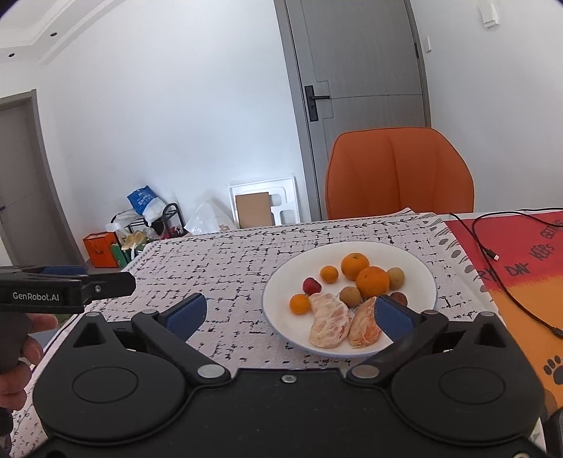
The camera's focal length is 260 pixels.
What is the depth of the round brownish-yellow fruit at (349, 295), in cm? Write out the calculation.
Physical span ≈ 2.7 cm
Opposite edges: (342, 289), (359, 303)
Span in pixels = √((359 - 342)² + (303 - 289)²) = 22 px
Distance from the camera = focal length · physical span / span in pixels = 260 · 2.7 / 22 = 31.9 cm
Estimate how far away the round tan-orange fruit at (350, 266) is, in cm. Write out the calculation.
Physical span ≈ 3.8 cm
Opposite edges: (343, 274), (363, 254)
Span in pixels = √((363 - 343)² + (274 - 254)²) = 28 px
Distance from the camera = focal length · physical span / span in pixels = 260 · 3.8 / 28 = 35.3 cm
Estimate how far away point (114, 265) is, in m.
2.112
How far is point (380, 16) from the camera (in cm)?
117.5
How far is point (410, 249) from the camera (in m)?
0.398
